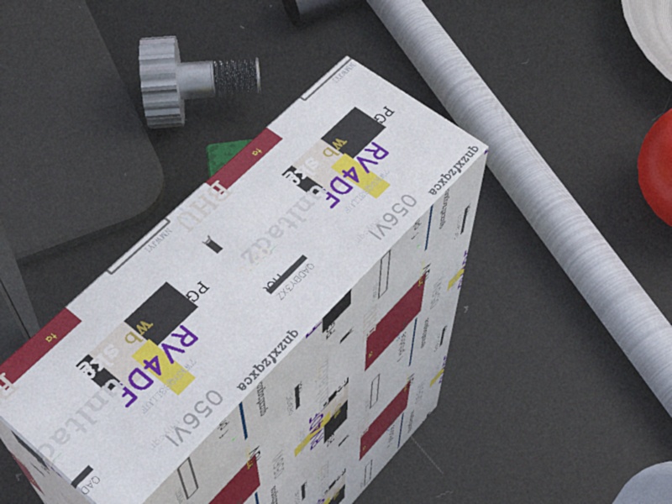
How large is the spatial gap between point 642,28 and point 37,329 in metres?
0.392

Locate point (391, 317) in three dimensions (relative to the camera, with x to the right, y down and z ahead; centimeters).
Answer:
(1.8, 2.2, 36.8)

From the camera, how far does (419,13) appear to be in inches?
24.16

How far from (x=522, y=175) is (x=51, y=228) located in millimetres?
240

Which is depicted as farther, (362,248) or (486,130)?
(486,130)

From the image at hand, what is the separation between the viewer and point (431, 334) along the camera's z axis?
42.7 cm

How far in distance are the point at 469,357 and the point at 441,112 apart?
0.151 metres

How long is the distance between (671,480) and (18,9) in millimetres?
461

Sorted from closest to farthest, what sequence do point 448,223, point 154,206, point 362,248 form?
point 362,248, point 448,223, point 154,206

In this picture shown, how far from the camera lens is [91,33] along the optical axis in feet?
2.052

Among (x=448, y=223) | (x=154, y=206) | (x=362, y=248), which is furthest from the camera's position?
(x=154, y=206)

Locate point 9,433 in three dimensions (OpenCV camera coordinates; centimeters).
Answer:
(-9.0, 5.0, 30.3)

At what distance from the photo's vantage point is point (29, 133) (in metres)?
0.587

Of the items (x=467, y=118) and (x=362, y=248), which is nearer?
(x=362, y=248)

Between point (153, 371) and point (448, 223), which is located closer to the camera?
point (153, 371)

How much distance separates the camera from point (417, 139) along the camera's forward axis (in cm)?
34.5

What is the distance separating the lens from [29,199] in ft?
1.853

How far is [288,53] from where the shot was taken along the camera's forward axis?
63.1cm

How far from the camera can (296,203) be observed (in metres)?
0.332

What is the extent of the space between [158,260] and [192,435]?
0.056 m

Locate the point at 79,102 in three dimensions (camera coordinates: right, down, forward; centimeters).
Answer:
(-14.0, -8.2, 59.9)

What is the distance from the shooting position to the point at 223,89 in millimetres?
584

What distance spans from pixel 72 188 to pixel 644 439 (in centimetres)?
31.0
